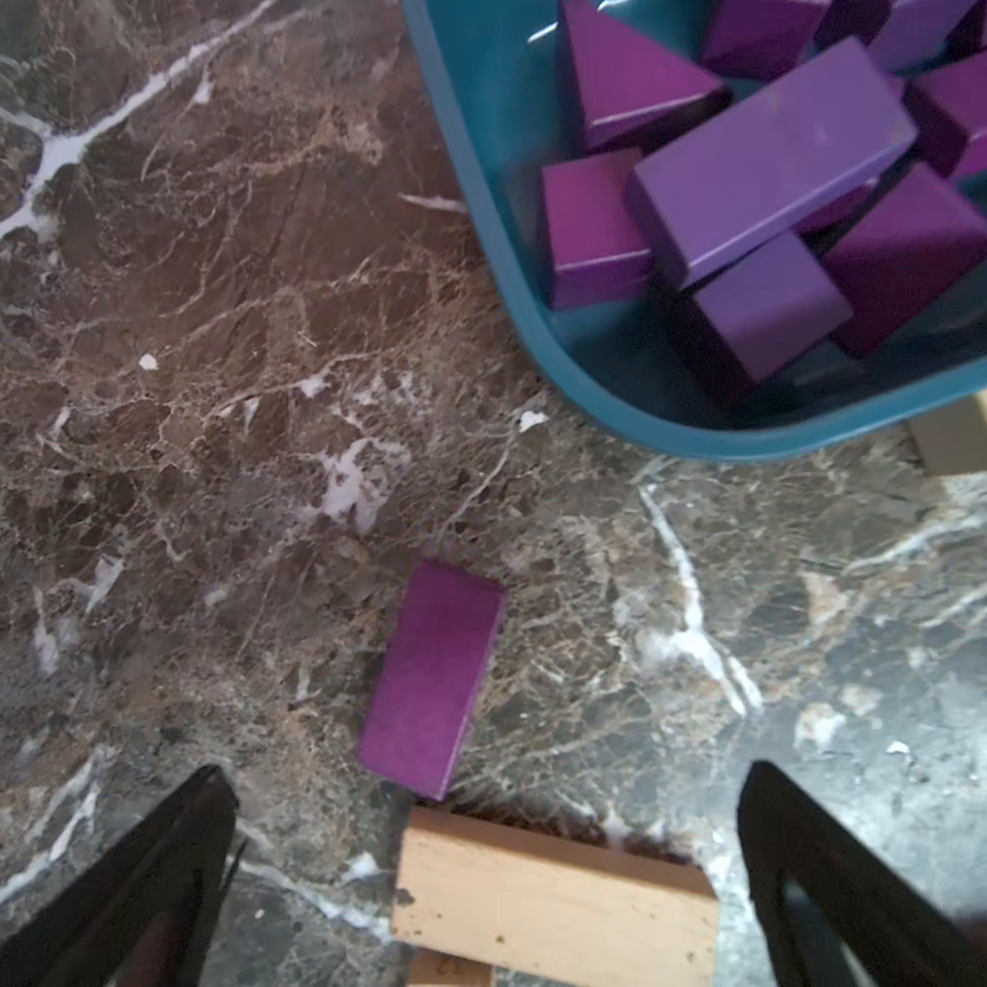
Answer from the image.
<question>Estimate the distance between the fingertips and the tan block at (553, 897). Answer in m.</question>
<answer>0.085m</answer>
